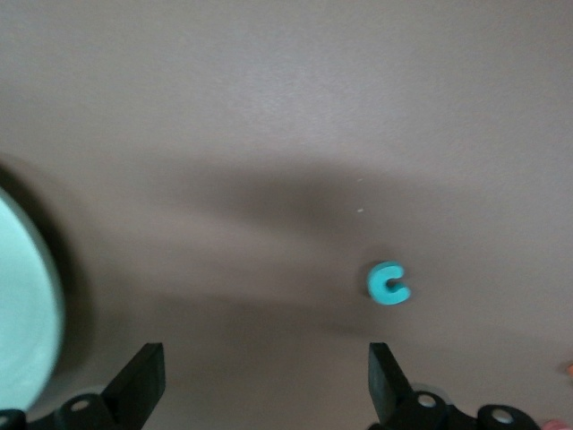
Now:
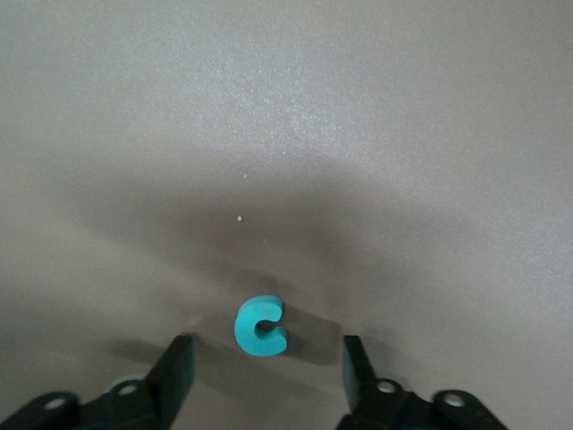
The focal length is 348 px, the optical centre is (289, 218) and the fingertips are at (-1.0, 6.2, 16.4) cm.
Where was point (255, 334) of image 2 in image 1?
[385, 289]
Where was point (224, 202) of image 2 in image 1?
[345, 200]
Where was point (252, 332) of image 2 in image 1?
[383, 288]
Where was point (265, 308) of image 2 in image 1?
[389, 270]
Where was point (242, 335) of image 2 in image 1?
[375, 291]
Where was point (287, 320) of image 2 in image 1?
[406, 276]
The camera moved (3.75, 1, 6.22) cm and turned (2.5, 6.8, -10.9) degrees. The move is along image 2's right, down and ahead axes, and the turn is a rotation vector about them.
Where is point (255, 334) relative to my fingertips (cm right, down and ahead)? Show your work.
Match in image 1: (385, 289)
Lens distortion: small
With the camera's turn undone = (385, 289) rotated by (-2.5, -6.8, 10.9) degrees = (327, 316)
Disparity in x = 327 − 255 = 72 px
Pixels from centre = 327 − 289 = 38 px
Depth = (focal length × move right − pixels from centre × move ahead) / disparity = (348 × 3.75 − 38 × 6.22) / 72 = (1305 − 236.36) / 72 = 1068.64 / 72 = 14.8 cm
Right of the camera = (x − centre x) × depth / focal length = (255 − 289) × 14.8 / 348 = -1.4 cm
Down from the camera = (y − centre y) × depth / focal length = (334 − 218) × 14.8 / 348 = 4.9 cm
From the fingertips = (right, down, depth) − fingertips = (-1.4, 4.9, 14.8) − (-1.0, 6.2, 16.4) = (-0.4, -1.3, -1.6) cm
Between the fingers? maybe
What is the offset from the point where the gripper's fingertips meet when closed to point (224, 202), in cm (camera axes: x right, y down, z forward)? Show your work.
Match in image 1: (345, 200)
Lens distortion: small
With the camera's turn undone = (345, 200) rotated by (-2.5, -6.8, 10.9) degrees = (304, 222)
Disparity in x = 304 − 224 = 80 px
Pixels from centre = 304 − 289 = 15 px
Depth = (focal length × move right − pixels from centre × move ahead) / disparity = (348 × 3.75 − 15 × 6.22) / 80 = (1305 − 93.3) / 80 = 1211.7 / 80 = 15.1 cm
Right of the camera = (x − centre x) × depth / focal length = (224 − 289) × 15.1 / 348 = -2.8 cm
Down from the camera = (y − centre y) × depth / focal length = (202 − 218) × 15.1 / 348 = -0.7 cm
From the fingertips = (right, down, depth) − fingertips = (-2.8, -0.7, 15.1) − (-1.0, 6.2, 16.4) = (-1.8, -6.9, -1.3) cm
Between the fingers? no
